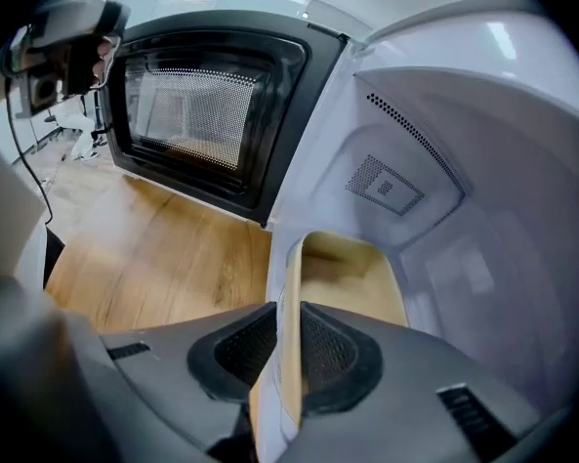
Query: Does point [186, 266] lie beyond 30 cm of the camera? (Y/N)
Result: N
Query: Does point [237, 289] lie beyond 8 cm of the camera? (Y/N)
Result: Y
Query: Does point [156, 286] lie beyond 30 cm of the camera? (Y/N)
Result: N
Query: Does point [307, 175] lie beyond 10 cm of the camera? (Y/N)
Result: Y
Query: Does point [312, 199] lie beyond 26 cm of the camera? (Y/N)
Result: N
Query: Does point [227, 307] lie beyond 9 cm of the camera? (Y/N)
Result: Y
